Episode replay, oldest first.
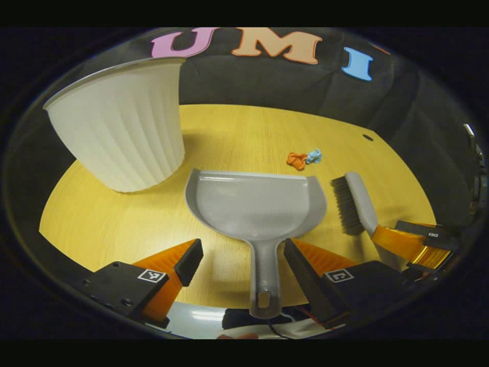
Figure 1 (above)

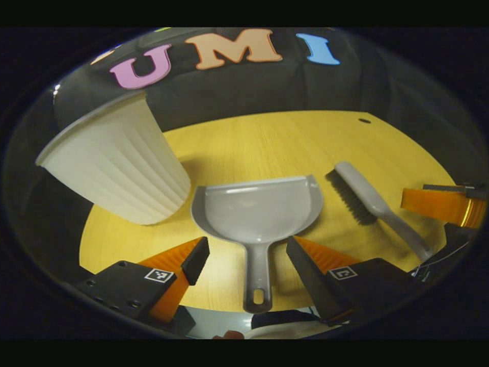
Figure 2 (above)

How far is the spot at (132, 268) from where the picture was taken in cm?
6.6 centimeters
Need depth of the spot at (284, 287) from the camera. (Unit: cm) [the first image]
14.3 centimeters
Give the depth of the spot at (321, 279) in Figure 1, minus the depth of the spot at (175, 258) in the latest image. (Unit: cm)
-2.8 centimeters
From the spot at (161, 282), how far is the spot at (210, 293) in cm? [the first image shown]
10.9 centimeters
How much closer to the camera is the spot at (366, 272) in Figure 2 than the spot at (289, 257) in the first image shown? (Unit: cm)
7.3 centimeters
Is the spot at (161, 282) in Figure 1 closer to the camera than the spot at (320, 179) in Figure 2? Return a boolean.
true
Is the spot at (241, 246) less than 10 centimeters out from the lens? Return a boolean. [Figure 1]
false
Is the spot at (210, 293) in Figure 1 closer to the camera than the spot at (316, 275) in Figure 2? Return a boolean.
false
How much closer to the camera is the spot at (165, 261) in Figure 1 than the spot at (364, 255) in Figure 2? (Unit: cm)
4.3 centimeters
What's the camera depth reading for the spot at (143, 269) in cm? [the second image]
6.8 centimeters
